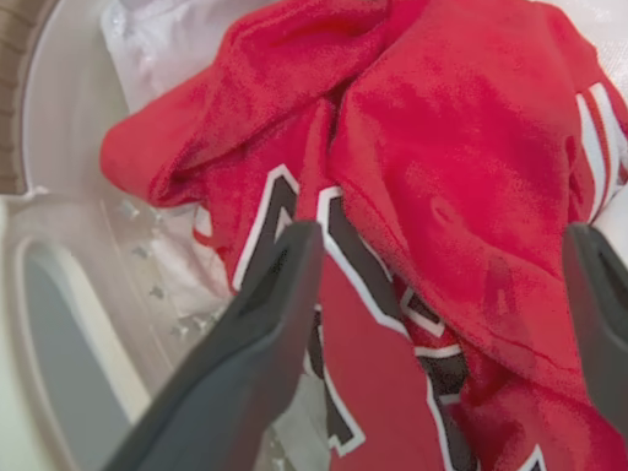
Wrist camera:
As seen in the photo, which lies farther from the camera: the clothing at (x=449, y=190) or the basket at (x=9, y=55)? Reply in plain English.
In terms of distance to the camera, between the clothing at (x=449, y=190) and the basket at (x=9, y=55) the larger belongs to the clothing.
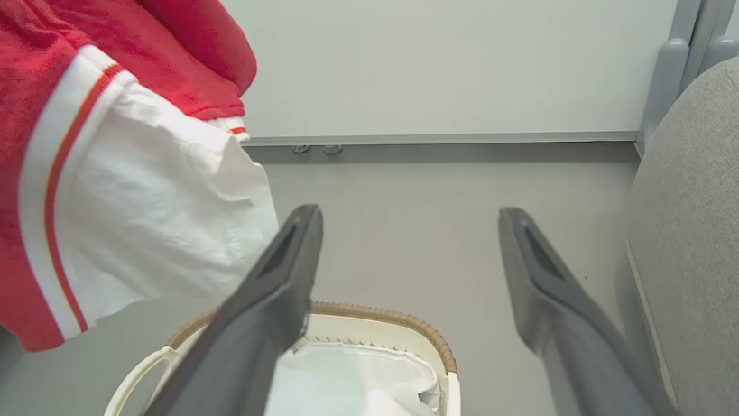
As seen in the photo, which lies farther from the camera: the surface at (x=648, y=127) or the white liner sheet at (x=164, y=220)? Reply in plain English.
In terms of distance to the camera, between the surface at (x=648, y=127) and the white liner sheet at (x=164, y=220) the larger belongs to the surface at (x=648, y=127).
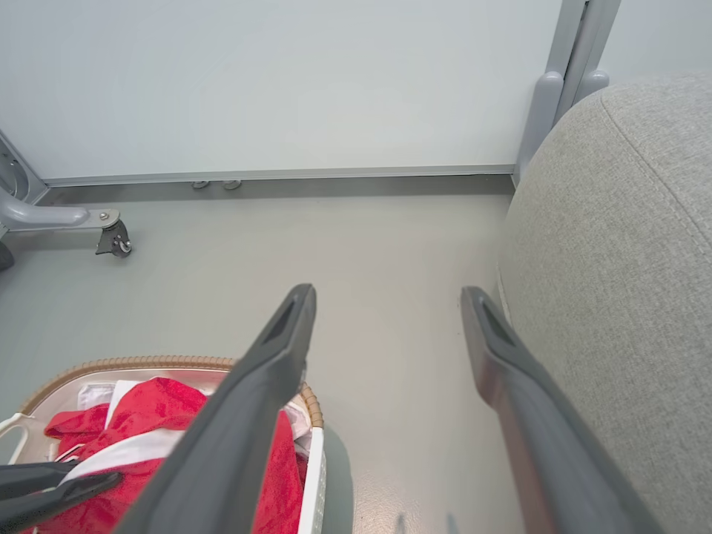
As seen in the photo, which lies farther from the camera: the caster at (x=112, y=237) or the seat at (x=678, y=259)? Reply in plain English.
In terms of distance to the camera, between the caster at (x=112, y=237) and the seat at (x=678, y=259) the larger belongs to the caster.
